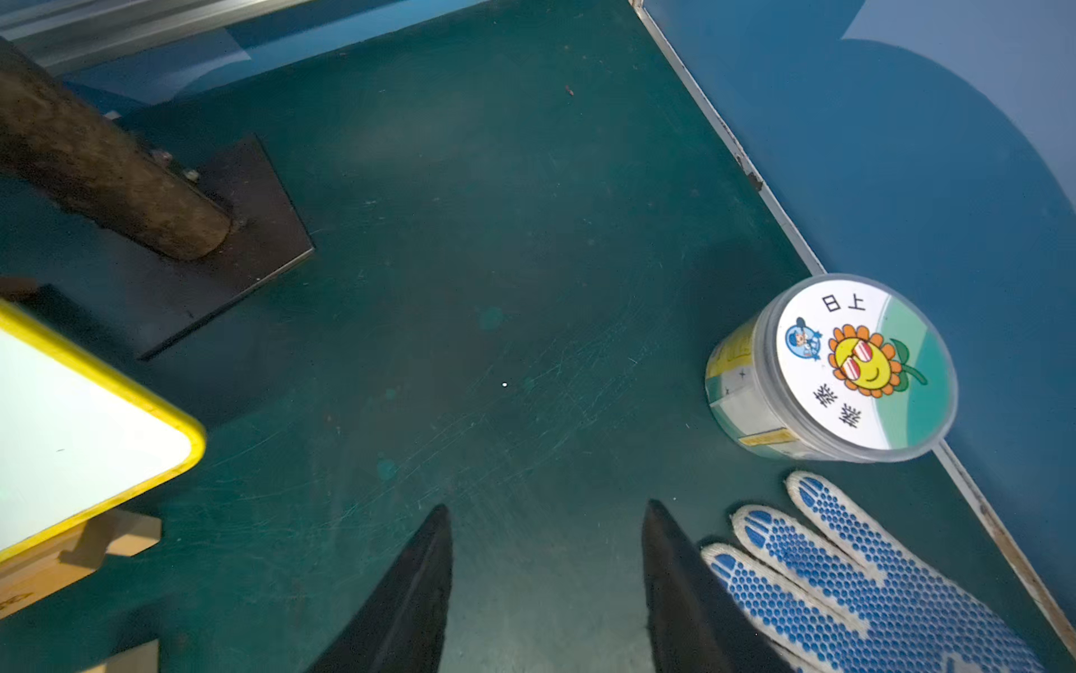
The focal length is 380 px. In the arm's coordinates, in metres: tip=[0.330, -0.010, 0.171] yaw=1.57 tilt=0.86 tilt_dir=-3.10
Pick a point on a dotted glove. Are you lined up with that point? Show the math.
Dotted glove: pixel (849, 606)
Where the gripper would land if lowered vertically: (555, 513)
Gap right in the picture: about 0.166 m
Gap up in the picture: about -0.043 m
Picture right, in the arm's axes = (cos(yaw), sin(yaw)) = (cos(1.57), sin(1.57)) = (0.001, 1.000)
Picture up, in the arm's axes = (-sin(yaw), cos(yaw)) = (-1.000, 0.001)
Move = gap right * picture right + gap up * picture up = 0.166 * (0.001, 1.000) + (-0.043) * (-1.000, 0.001) = (0.043, 0.166) m
Target = tip + move = (0.330, -0.010) + (0.043, 0.166) = (0.373, 0.156) m
Length of the move = sqrt(0.043^2 + 0.166^2) = 0.171 m
Lined up (within 0.02 m)? 0.171 >= 0.02, so no
